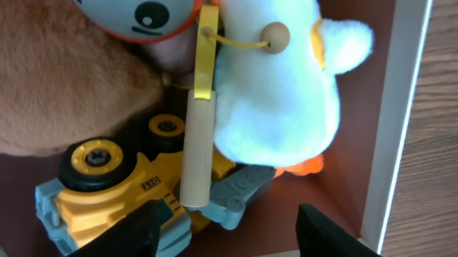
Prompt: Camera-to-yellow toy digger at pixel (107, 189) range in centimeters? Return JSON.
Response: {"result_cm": 10.5}

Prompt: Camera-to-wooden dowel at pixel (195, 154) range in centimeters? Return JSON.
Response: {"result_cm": 11.1}

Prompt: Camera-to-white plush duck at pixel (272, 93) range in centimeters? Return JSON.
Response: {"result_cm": 10.3}

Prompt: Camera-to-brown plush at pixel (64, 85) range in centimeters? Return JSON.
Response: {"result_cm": 9.1}

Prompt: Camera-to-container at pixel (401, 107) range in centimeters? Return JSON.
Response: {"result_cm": 9.3}

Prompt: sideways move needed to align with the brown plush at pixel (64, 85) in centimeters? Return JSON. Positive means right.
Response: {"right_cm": -6.5}

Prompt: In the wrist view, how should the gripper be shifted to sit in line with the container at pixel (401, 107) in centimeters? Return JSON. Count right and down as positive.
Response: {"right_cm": 7.0, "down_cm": -3.9}

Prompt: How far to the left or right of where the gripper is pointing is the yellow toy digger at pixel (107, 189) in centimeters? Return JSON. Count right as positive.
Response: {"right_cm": -5.5}

